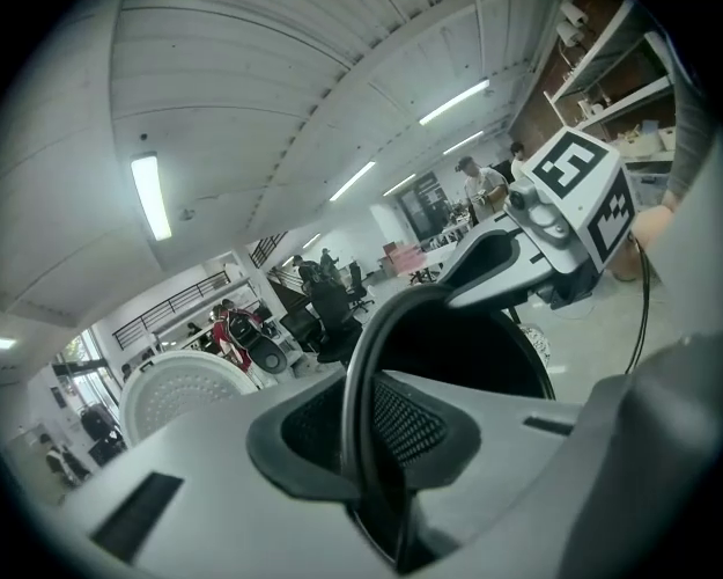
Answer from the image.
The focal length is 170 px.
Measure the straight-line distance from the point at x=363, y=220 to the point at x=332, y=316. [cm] ~382.0 cm
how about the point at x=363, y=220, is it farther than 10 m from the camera No
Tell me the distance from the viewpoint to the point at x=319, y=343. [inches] ~82.4 in
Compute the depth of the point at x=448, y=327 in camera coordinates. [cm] ~14.8 cm
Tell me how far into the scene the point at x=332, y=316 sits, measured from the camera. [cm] ~208.0 cm
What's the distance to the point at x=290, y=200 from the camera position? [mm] ~3159 mm
